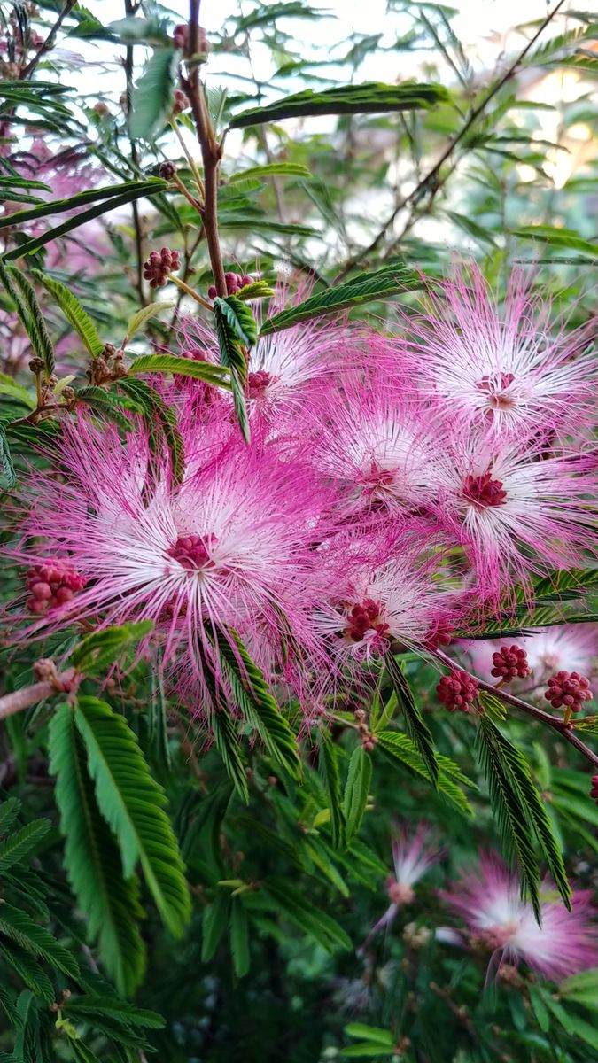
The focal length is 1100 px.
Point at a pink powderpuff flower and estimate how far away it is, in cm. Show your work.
Pixel: (183, 540)
Edges: (32, 493), (319, 580)
Size in pixels = sqrt((319 - 32)^2 + (580 - 493)^2) = 300 px
Actual size: about 6.2 cm
Depth = focal length * actual size / size in pixels = 1100 * 6.2 / 300 = 22.7 cm
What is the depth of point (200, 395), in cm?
23.7
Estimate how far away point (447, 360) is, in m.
0.256
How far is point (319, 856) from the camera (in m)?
0.292
